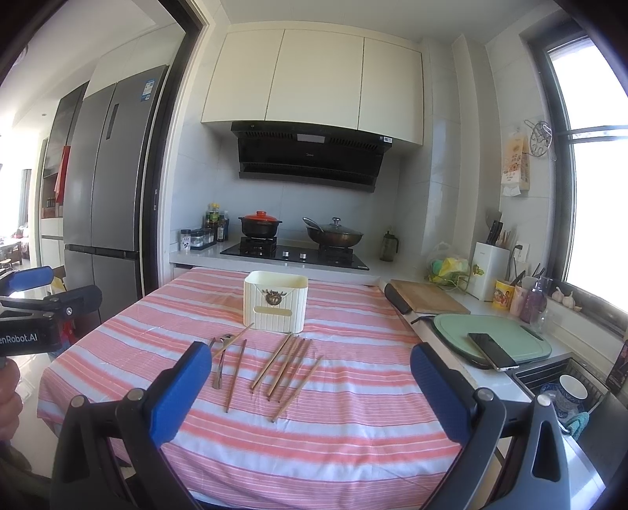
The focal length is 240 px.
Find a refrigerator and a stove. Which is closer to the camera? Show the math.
Refrigerator: pixel (121, 169), depth ≈ 89.7 cm
Stove: pixel (256, 248), depth ≈ 129.9 cm
Depths: 89.7 < 129.9
Answer: refrigerator
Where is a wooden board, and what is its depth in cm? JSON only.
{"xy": [426, 298], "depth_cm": 77.3}
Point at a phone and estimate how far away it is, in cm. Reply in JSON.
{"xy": [495, 355], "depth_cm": 39.2}
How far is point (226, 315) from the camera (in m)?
0.66
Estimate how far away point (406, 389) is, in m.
0.42
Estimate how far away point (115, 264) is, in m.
1.02
